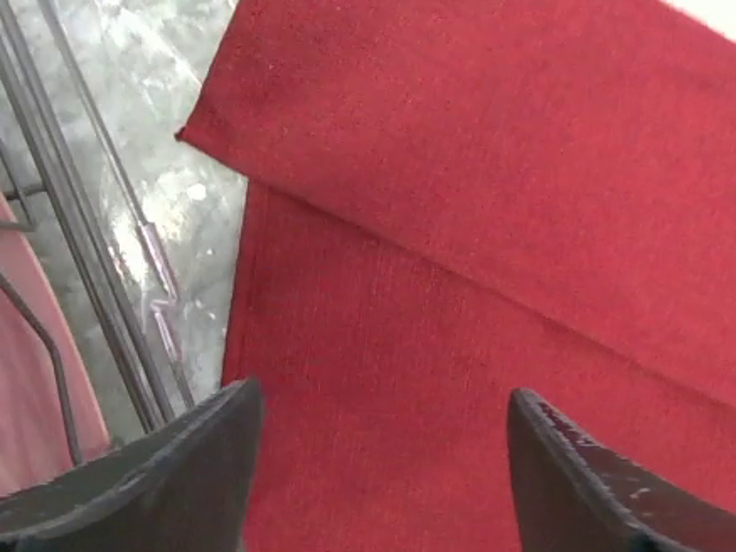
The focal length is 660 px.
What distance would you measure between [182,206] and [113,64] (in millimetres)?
60

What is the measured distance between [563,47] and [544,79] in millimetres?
19

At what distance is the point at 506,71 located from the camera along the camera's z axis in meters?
0.311

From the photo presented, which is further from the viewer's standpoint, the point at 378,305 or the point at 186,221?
the point at 378,305

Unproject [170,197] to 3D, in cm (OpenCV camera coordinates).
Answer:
(-8.0, -3.1, 27.6)

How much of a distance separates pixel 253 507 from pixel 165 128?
0.165 metres

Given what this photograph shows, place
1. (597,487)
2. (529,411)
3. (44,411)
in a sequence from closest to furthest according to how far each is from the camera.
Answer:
(597,487)
(529,411)
(44,411)

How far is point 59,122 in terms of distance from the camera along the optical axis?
0.871 feet

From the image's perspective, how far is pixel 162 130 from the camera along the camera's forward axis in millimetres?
275

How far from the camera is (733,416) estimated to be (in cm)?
35.3

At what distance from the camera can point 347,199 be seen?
29.4 centimetres

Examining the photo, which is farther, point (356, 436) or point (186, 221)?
point (356, 436)

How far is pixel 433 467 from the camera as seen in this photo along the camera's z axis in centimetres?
30.9

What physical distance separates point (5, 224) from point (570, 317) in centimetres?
24.4

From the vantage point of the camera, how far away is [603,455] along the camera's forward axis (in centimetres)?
9.9

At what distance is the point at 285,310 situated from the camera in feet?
0.949

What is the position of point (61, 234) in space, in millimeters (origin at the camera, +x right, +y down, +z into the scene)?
(-120, -16, 266)

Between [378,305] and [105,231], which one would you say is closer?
[105,231]

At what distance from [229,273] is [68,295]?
6.3cm

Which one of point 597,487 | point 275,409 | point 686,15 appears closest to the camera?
point 597,487

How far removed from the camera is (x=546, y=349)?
12.66 inches

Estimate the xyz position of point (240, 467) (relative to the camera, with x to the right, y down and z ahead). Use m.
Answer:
(-0.026, 0.038, 0.131)

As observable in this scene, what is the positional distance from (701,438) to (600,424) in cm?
6.7
